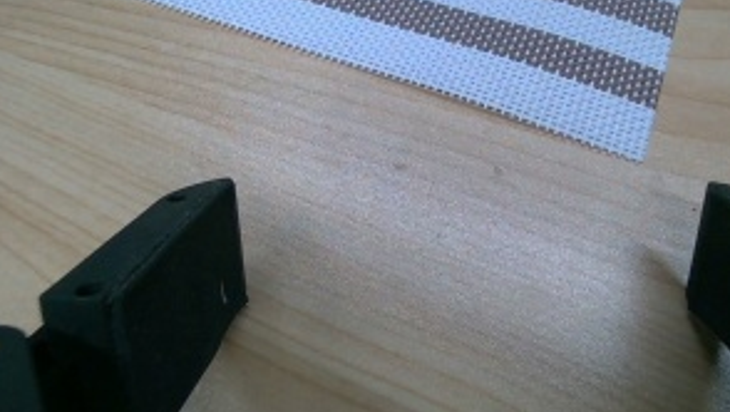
Prompt: the spot at pixel (351, 363) or the spot at pixel (33, 145) nearer to camera
Response: spot at pixel (351, 363)

Prompt: The spot at pixel (222, 328) is it farther from camera than the spot at pixel (314, 194)? Answer yes or no.
Response: No.

Prompt: I'd like the distance from the camera to the spot at pixel (485, 311). Use cm. Digits only.
Response: 10.0

Prompt: What depth would a depth sensor at the camera report for the spot at pixel (68, 246)? Use cm. Digits only.
Response: 11.4

Prompt: What's the camera's distance to the spot at pixel (549, 170)? Use cm. Digits only.
Response: 11.0

Prompt: The spot at pixel (549, 170) from the spot at pixel (351, 363), distance? Use cm. Digits only.
Response: 5.6

